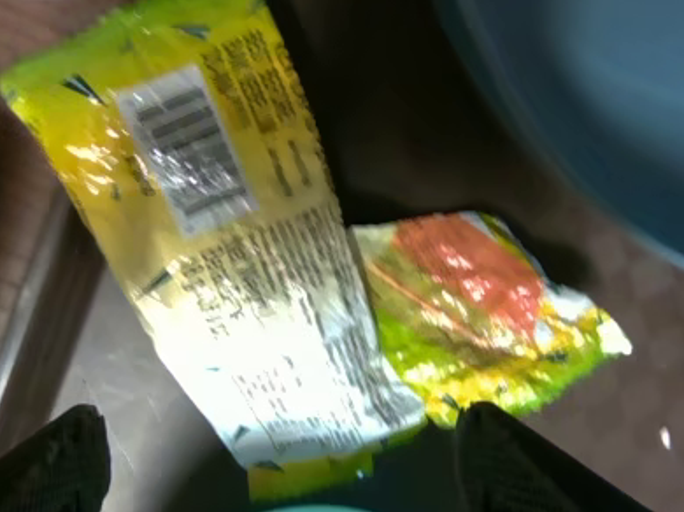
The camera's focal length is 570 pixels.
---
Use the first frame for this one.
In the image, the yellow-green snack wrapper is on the left.
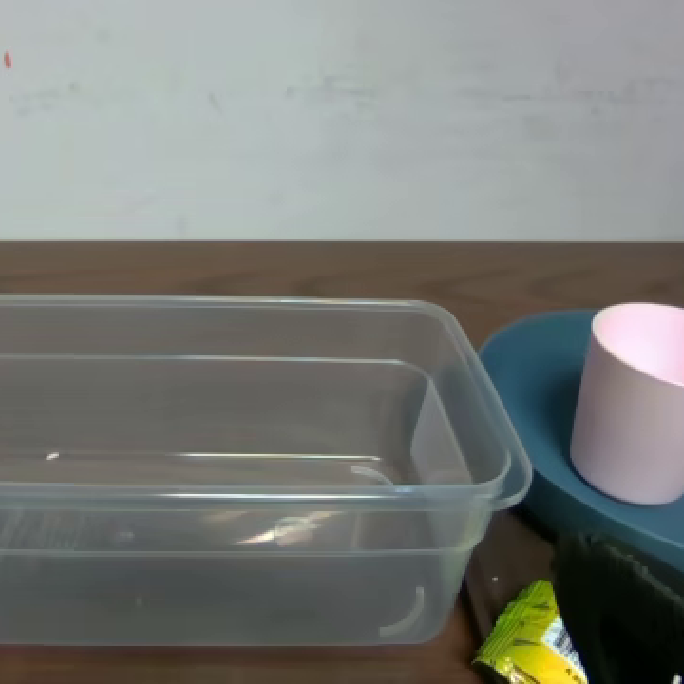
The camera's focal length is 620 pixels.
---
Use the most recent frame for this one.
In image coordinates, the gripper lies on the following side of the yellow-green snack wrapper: left.
